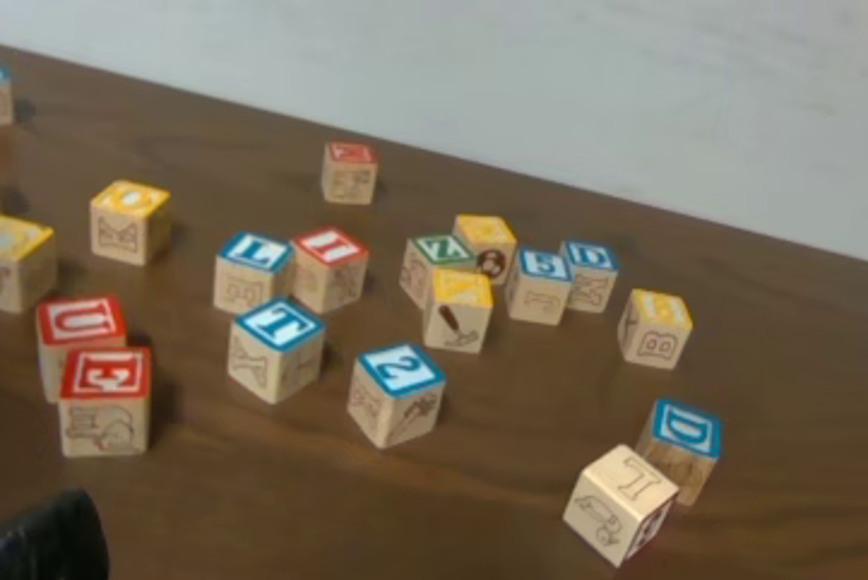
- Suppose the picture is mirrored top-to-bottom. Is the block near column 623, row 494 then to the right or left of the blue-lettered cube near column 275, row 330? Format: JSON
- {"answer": "right"}
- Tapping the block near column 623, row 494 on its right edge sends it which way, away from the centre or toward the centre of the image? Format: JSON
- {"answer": "toward the centre"}
